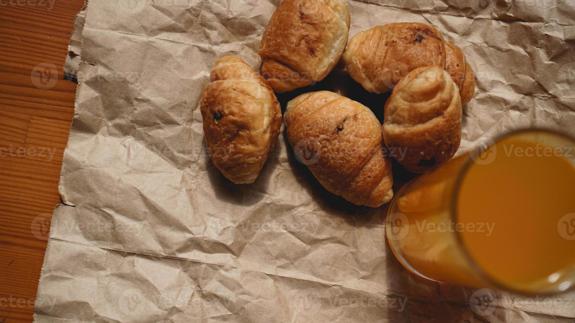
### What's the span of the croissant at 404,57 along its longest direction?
That's around 80 mm.

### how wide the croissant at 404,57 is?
I'd put it at 45 mm.

